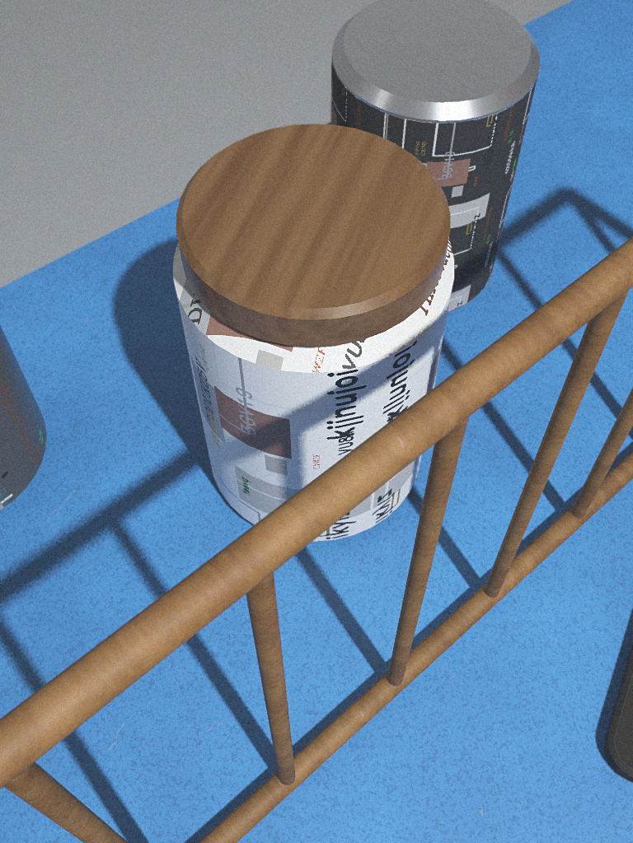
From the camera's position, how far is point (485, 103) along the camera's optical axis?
299 millimetres

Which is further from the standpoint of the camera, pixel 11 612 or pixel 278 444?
pixel 11 612

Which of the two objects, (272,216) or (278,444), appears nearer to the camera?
(272,216)

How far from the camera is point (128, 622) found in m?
0.133

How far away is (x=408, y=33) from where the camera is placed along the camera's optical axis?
319 millimetres

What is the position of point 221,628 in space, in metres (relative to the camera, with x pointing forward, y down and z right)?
(0.312, 0.072, -0.033)

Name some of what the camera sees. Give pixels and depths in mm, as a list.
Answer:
- can (444, 108): 298 mm

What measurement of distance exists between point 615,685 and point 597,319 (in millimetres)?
165

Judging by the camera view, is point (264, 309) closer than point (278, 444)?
Yes

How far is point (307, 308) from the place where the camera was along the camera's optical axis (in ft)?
0.735

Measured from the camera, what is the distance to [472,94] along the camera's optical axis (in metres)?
0.300

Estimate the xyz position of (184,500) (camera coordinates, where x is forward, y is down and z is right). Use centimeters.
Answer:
(34.0, 3.0, -5.0)

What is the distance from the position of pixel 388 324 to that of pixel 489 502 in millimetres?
127

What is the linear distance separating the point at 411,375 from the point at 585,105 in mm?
283

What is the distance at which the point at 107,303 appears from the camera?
394mm

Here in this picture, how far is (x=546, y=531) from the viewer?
0.323 m

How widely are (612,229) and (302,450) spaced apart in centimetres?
22.7

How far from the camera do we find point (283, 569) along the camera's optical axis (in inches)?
12.75
